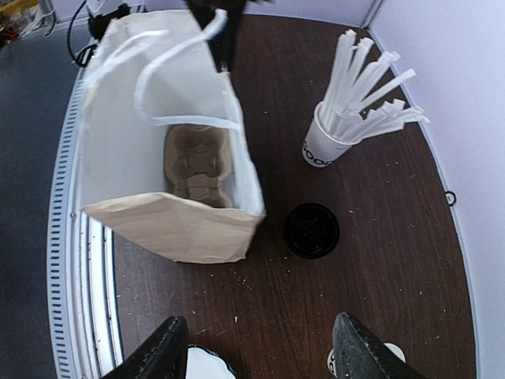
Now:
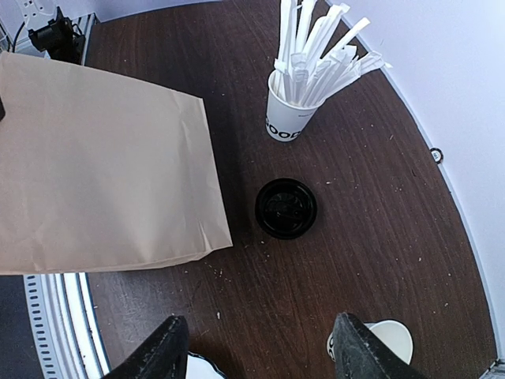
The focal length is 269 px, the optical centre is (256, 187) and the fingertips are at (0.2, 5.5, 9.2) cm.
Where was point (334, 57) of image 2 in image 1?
[385, 110]
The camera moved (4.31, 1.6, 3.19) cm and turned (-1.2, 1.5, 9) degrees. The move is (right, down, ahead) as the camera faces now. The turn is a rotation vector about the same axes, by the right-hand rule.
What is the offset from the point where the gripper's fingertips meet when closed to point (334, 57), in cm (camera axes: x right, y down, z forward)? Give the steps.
Same point in image 1: (385, 110)
Lens distortion: too large to triangulate
Depth ≈ 24.0 cm
Right of the camera ≈ 7.9 cm
Down from the camera ≈ -13.1 cm
Offset = (right, down, depth) - fingertips = (7.9, -13.1, 24.0) - (0.2, 5.5, 9.2) = (7.7, -18.6, 14.8) cm
If I closed now, would that point be between the fingertips? no
